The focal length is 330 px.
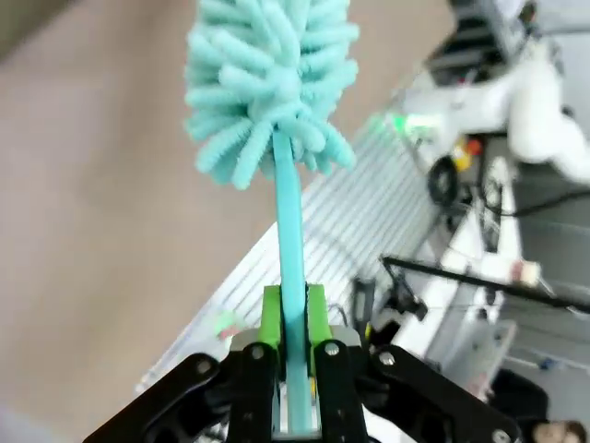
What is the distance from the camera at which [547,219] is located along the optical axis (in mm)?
2558

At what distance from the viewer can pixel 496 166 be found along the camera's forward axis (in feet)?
3.264

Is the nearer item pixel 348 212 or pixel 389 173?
pixel 348 212

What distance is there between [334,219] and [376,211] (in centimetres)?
14.0

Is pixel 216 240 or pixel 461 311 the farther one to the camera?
pixel 461 311

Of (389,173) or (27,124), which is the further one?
(389,173)

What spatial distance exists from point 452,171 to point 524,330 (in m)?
2.088

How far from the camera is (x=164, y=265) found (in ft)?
1.298

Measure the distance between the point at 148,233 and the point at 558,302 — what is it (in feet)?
1.953

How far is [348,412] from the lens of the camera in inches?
3.14

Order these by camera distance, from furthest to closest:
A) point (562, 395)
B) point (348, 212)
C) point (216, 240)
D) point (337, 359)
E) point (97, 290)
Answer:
point (562, 395)
point (348, 212)
point (216, 240)
point (97, 290)
point (337, 359)

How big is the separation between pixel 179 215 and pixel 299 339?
313 millimetres

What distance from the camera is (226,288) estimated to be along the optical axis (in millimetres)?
616

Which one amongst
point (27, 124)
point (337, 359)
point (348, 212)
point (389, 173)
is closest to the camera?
point (337, 359)

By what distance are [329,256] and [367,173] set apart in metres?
0.217

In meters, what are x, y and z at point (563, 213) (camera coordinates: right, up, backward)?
(2.535, 0.127, -2.458)

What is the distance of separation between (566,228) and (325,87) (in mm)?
3312

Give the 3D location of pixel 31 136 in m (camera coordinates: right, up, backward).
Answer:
(-0.293, 0.100, -0.276)

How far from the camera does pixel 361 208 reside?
78.4 cm

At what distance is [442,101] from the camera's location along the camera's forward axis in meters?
0.723

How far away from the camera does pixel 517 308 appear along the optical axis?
2.356m

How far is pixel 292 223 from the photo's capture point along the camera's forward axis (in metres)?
0.128

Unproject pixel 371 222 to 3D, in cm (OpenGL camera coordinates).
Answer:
(18.2, 1.0, -80.9)
